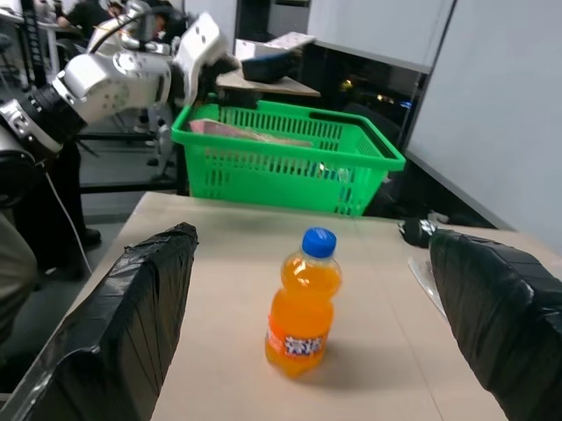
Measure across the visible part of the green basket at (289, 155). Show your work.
Actual size ≈ 37.0 cm
Edge pixels: (180, 143), (402, 169)
Apparent size = sqrt((402 - 180)^2 + (169 - 143)^2) = 224 px
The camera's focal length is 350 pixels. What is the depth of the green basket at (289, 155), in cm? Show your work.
Distance from the camera = focal length * actual size / apparent size = 350 * 37.0 / 224 = 57.8 cm
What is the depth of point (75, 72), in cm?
35.5
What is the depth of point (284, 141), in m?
0.69
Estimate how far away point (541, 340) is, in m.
0.06
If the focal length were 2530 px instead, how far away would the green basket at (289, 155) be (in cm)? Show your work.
Distance from the camera = focal length * actual size / apparent size = 2530 * 37.0 / 224 = 417.9 cm
